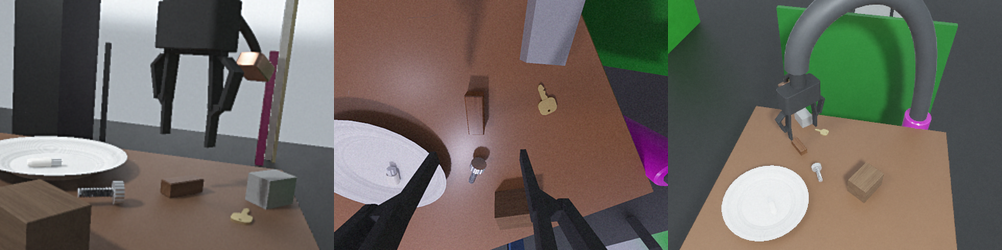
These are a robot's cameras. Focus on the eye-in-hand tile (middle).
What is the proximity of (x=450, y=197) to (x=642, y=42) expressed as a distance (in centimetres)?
85.2

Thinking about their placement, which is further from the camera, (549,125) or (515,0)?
(549,125)

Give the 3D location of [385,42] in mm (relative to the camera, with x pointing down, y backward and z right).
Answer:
(-92, -138, -127)

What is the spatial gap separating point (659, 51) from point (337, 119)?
2.935 feet

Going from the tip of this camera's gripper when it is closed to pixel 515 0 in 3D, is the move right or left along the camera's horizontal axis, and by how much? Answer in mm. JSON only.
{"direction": "right", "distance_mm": 37}

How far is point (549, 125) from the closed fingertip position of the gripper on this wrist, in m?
0.13

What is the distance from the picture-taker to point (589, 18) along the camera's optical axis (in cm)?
62.6

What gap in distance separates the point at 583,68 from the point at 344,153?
0.40 m

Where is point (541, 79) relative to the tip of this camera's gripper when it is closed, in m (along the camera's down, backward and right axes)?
(-0.091, -0.041, 0.076)

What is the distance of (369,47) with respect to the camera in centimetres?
14.0

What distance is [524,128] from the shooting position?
20.4 centimetres

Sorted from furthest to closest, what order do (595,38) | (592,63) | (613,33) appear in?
(595,38) → (613,33) → (592,63)

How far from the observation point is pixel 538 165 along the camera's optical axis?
253 mm

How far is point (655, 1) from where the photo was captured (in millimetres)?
372

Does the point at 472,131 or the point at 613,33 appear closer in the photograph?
the point at 472,131

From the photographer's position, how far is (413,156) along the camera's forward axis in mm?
223

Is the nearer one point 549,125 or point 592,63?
point 592,63

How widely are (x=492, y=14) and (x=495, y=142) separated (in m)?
0.17

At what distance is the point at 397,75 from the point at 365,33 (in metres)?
0.04

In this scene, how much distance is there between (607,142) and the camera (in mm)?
227

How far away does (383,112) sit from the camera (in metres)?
0.18

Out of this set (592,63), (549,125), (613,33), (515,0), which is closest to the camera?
(515,0)

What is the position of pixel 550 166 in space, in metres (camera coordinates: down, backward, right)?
(0.086, -0.257, 0.102)

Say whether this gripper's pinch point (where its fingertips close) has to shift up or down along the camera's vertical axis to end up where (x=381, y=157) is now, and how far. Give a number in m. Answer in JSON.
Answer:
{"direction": "down", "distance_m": 0.026}

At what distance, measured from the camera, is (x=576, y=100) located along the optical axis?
0.598 ft

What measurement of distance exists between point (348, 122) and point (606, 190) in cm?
51.0

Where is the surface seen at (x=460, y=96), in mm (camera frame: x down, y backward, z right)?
(-39, -173, -56)
